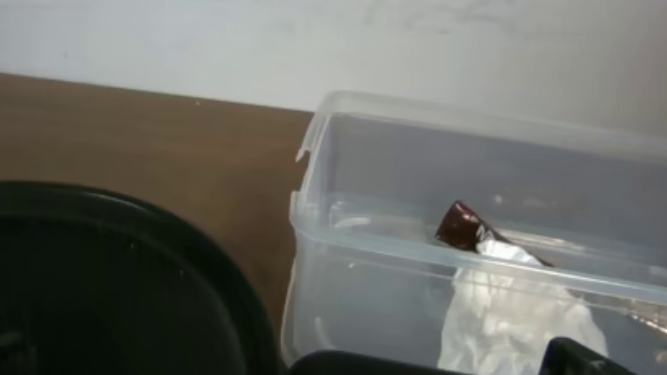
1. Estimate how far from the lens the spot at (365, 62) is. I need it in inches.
It's roughly 23.2in from the lens.
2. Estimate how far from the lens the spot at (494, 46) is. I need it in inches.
It's roughly 22.3in from the lens.
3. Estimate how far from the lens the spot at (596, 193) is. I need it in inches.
It's roughly 16.6in from the lens.
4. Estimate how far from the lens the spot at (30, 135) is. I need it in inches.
It's roughly 19.7in from the lens.
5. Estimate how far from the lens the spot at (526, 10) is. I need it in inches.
It's roughly 21.5in from the lens.
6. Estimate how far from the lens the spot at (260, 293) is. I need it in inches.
It's roughly 14.1in from the lens.
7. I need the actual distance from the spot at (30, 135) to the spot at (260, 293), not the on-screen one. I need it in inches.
Around 12.4in, point to point.
